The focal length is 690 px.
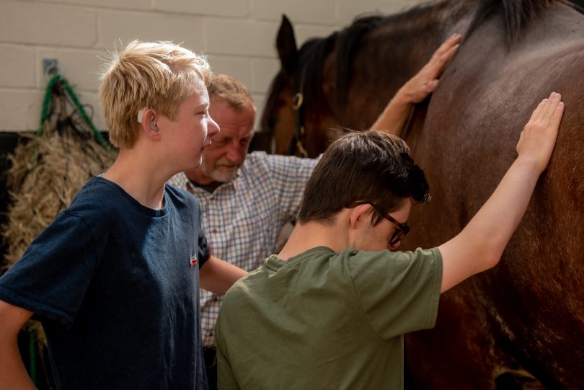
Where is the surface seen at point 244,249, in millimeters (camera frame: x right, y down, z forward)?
(-162, 185, 2350)

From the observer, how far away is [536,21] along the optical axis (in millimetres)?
2211

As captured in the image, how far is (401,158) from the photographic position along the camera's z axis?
135 centimetres

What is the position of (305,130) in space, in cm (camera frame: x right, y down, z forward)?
(6, -29, 309)

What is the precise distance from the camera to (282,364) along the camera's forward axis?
1294 mm

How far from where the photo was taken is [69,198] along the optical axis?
2698 mm

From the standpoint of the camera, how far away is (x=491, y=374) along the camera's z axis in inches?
83.6

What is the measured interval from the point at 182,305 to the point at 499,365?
1041 mm

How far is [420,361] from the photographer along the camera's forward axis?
2301 mm

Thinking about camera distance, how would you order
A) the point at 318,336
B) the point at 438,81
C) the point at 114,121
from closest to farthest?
the point at 318,336 → the point at 114,121 → the point at 438,81

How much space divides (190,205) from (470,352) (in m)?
0.99

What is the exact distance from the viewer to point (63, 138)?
294 centimetres

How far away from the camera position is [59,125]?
300 centimetres

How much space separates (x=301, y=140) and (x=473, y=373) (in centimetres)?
132

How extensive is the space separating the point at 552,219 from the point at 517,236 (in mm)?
137

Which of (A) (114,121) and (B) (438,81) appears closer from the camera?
(A) (114,121)

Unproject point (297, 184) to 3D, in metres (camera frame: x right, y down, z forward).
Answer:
(0.02, -0.04, 2.48)

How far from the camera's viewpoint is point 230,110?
2.28m

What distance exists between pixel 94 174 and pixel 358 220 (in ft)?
5.91

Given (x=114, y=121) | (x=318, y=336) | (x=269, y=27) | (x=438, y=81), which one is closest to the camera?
(x=318, y=336)

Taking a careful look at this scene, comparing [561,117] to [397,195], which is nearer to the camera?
[397,195]

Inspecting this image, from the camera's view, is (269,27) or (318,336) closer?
(318,336)

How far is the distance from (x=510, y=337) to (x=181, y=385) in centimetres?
92
